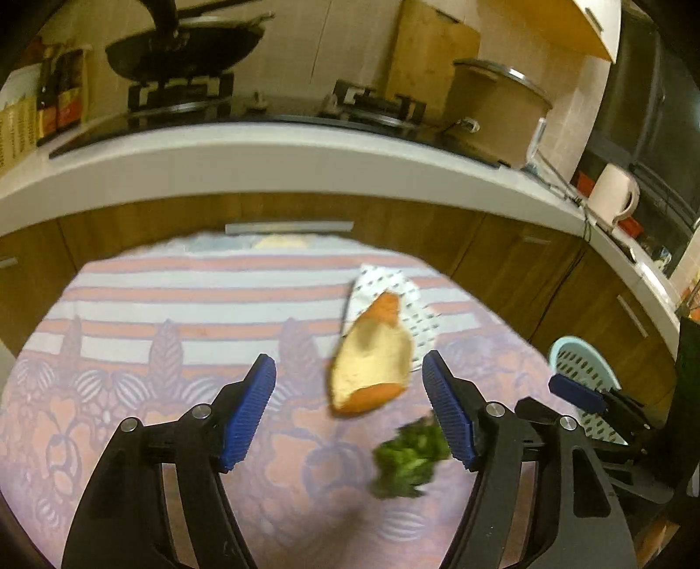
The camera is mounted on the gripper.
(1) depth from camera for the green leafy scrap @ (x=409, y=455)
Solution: Roughly 13.8 centimeters from the viewpoint.
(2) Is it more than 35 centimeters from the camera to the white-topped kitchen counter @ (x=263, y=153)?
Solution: No
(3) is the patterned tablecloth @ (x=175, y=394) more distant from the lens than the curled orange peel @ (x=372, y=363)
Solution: No
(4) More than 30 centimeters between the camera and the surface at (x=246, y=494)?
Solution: No
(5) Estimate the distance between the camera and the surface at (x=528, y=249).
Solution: The depth is 49.2 centimeters.
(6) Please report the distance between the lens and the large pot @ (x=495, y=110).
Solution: That's 42.3 centimeters.
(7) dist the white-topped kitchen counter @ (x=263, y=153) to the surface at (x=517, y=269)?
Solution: roughly 57.4 centimeters
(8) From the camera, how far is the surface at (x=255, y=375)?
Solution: 9.5 centimeters or so.
